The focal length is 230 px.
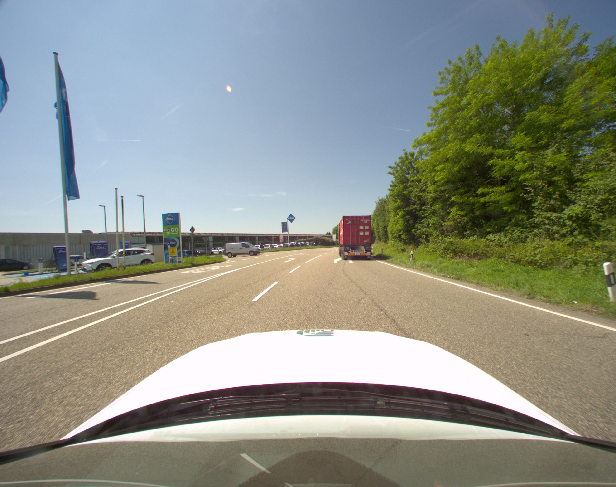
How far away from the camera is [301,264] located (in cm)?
1643

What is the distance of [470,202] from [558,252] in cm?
694

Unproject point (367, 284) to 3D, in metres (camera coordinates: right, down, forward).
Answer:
(1.98, 1.52, 8.34)

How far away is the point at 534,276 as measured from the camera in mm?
7431

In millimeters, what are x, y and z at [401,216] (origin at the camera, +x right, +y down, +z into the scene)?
(8605, -2481, 22133)

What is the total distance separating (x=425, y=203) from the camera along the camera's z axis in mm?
19615

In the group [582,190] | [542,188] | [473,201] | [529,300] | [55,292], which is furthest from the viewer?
[473,201]

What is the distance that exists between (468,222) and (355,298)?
12.1 m

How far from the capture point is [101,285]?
9.08 metres

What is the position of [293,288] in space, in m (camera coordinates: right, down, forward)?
(-0.64, 1.54, 7.75)

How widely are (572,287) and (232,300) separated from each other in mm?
8608

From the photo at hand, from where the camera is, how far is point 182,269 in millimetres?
15130

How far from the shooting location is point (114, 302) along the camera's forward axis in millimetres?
6087

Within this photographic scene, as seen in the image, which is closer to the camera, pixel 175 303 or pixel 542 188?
pixel 175 303

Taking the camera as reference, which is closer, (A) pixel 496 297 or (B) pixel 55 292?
(A) pixel 496 297

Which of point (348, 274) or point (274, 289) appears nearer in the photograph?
point (274, 289)

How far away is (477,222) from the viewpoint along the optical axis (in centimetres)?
1408

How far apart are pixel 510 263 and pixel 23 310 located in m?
15.7

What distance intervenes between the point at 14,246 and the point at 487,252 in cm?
4968

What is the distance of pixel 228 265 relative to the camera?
1634cm

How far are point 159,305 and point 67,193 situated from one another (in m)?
9.54

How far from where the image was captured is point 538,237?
33.1 feet

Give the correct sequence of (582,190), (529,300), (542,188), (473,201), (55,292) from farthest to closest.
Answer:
1. (473,201)
2. (542,188)
3. (582,190)
4. (55,292)
5. (529,300)
